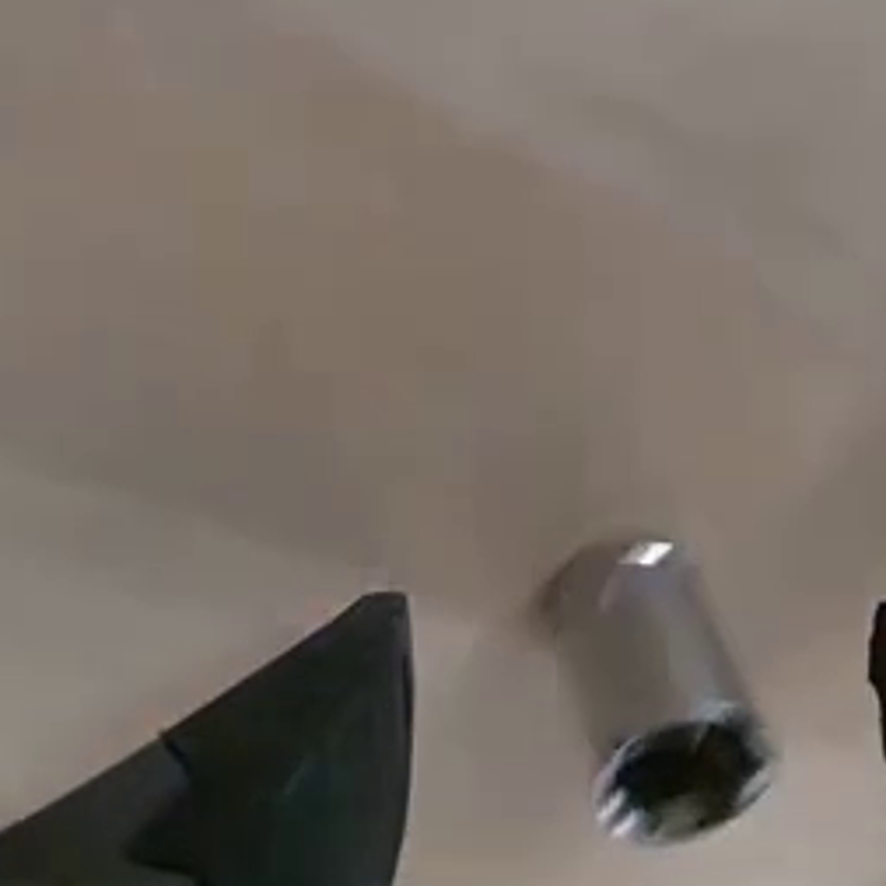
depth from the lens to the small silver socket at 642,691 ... 0.11 metres
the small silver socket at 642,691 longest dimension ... 0.03 metres
